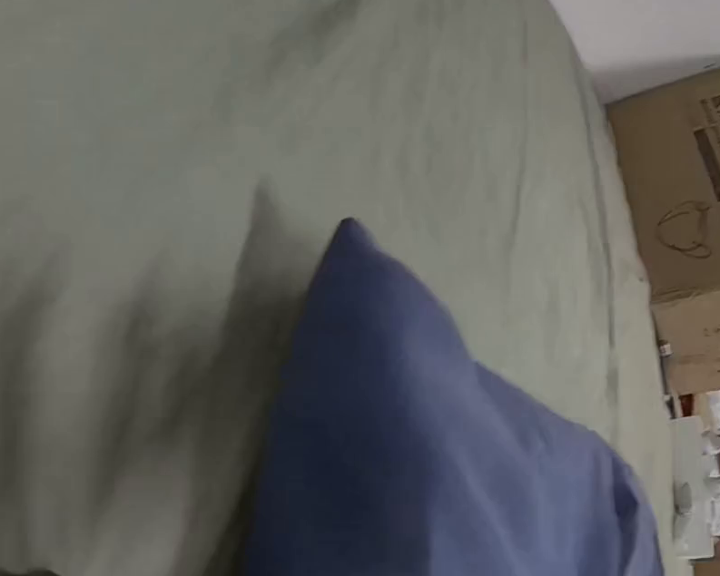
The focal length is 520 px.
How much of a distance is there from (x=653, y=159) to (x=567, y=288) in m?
0.90

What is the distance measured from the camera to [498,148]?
0.30 metres

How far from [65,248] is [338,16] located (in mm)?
153

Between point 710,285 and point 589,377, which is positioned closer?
point 589,377

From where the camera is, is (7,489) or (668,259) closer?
(7,489)

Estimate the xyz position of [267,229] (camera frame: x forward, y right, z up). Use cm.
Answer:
(13.0, -2.3, 1.5)

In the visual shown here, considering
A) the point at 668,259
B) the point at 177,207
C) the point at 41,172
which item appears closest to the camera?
the point at 41,172

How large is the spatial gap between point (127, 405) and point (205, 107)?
0.08 meters

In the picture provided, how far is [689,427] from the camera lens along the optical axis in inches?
34.50

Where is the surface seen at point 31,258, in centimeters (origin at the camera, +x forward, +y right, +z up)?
(8.0, -5.8, 0.7)

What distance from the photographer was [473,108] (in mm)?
288

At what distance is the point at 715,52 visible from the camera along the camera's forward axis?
98.3 centimetres

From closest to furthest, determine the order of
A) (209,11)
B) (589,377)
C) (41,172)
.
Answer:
1. (41,172)
2. (209,11)
3. (589,377)

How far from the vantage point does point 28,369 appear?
0.07 metres

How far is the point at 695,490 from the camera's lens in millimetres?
784

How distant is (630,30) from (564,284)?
1.01 meters

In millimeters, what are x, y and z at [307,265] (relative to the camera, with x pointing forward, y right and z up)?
(139, -14, 6)

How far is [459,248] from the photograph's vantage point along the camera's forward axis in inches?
8.69

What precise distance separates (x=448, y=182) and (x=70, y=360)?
0.599ft

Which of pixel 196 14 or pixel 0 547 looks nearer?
pixel 0 547

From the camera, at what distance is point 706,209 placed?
89.7 cm

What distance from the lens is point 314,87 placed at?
0.541 feet

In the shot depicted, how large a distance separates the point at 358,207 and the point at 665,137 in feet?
3.83
